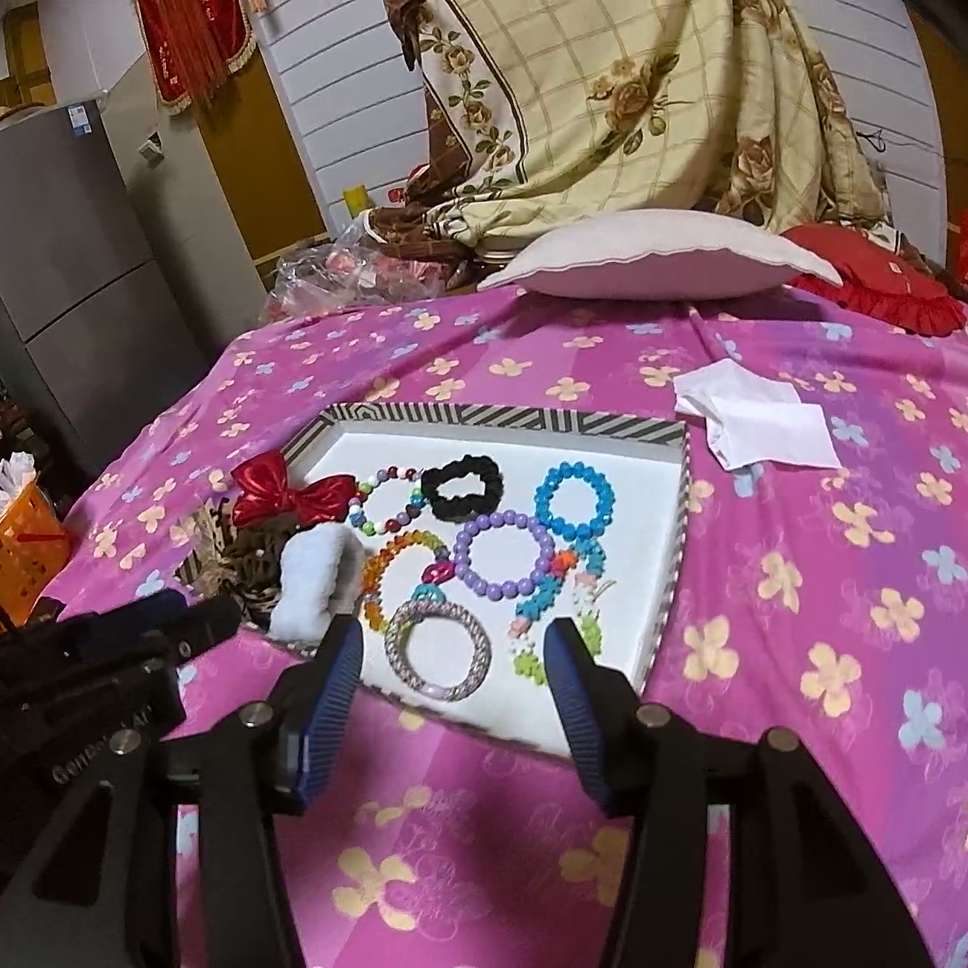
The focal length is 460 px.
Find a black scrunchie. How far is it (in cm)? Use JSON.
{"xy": [450, 508], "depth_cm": 31.7}
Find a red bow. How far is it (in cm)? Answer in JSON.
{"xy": [268, 495], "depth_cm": 34.9}
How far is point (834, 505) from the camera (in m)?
0.229
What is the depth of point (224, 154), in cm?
99.0
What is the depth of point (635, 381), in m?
0.394
